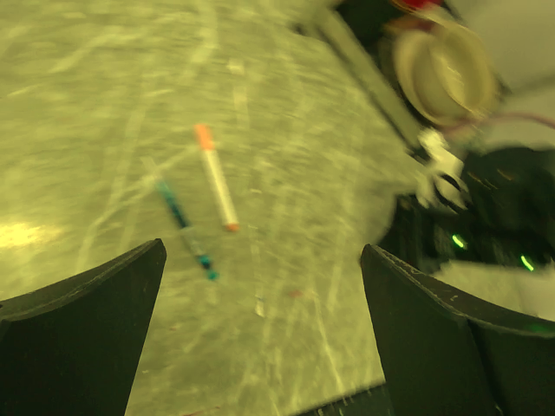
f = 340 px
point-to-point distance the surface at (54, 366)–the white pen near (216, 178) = 30.5 centimeters
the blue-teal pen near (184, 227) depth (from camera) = 34.8 centimeters
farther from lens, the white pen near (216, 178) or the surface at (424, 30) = the surface at (424, 30)
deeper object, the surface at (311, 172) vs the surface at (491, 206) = the surface at (311, 172)
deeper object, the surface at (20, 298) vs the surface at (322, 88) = the surface at (322, 88)
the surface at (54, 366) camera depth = 7.7 centimeters
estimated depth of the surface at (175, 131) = 36.7 centimeters
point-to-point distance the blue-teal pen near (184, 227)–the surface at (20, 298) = 26.6 centimeters
